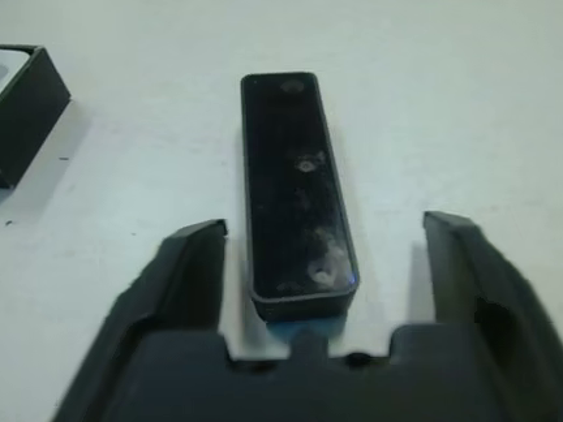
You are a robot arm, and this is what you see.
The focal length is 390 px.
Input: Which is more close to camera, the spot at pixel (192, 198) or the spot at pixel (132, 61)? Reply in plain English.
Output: Measured from the camera, the closer of the spot at pixel (192, 198) and the spot at pixel (132, 61) is the spot at pixel (192, 198).
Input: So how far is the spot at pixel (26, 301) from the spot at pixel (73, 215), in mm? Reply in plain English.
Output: The straight-line distance between the spot at pixel (26, 301) and the spot at pixel (73, 215) is 29 millimeters.
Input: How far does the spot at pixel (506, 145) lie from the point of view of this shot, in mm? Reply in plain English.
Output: From the viewpoint of this photo, the spot at pixel (506, 145) is 139 millimeters away.
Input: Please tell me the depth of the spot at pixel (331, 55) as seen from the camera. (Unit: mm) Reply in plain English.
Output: In this image, the depth of the spot at pixel (331, 55) is roughly 178 millimeters.
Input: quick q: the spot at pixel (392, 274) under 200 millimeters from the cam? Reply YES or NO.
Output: YES
